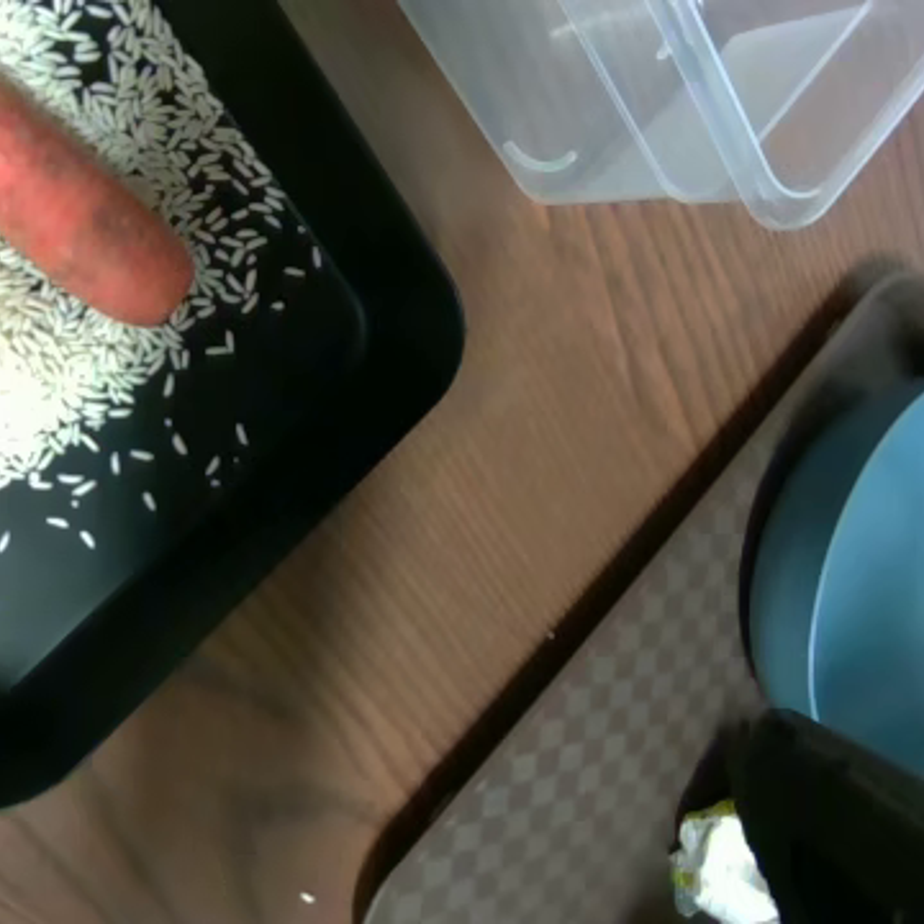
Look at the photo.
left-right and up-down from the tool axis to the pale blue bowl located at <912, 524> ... Right: 0.292 meters and down: 0.143 meters
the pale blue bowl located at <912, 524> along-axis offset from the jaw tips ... 0.298 meters
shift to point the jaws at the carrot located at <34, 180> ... Left: 0.069 meters and up: 0.047 meters
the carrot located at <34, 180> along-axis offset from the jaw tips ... 0.126 meters
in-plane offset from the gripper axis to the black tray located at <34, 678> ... Left: 0.086 meters and down: 0.084 meters
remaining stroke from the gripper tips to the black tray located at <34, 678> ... 0.111 meters
